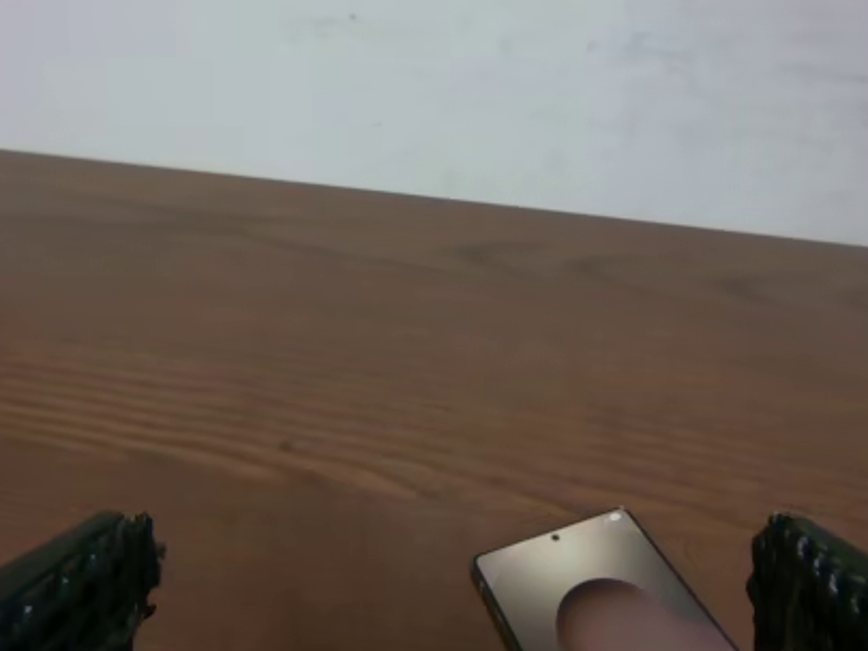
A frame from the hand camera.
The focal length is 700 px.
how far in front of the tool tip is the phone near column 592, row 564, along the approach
Roughly 5.4 inches ahead of the tips.

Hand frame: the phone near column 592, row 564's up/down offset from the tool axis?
Target offset 5.7 inches down.

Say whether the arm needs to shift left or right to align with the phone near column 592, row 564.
Confirmed: right.

